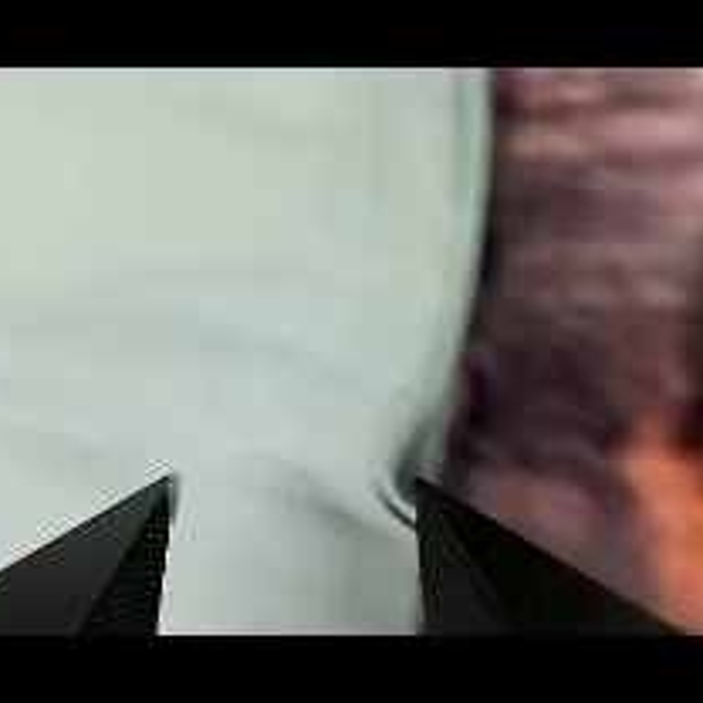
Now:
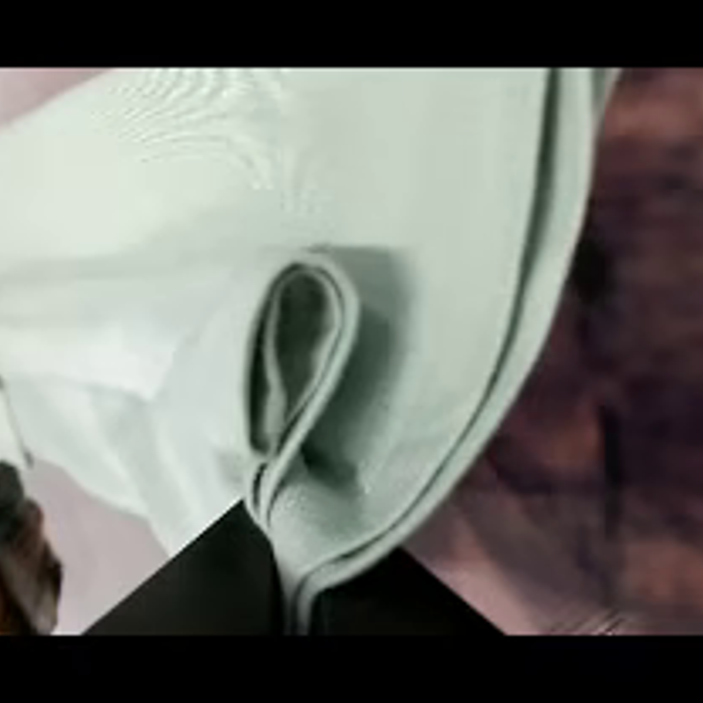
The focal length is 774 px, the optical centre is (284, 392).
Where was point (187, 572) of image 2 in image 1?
on the gripper
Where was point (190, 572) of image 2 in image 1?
on the gripper
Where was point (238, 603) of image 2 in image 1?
on the gripper
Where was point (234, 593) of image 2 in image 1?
on the gripper
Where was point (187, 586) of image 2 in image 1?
on the gripper
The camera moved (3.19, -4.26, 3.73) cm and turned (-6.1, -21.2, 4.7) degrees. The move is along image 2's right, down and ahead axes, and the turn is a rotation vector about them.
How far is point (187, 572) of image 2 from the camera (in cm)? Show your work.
Match in image 1: it moves with the camera, so can't triangulate
Depth ≈ 14.0 cm
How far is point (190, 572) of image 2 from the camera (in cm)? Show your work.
Match in image 1: it moves with the camera, so can't triangulate
Depth ≈ 14.0 cm
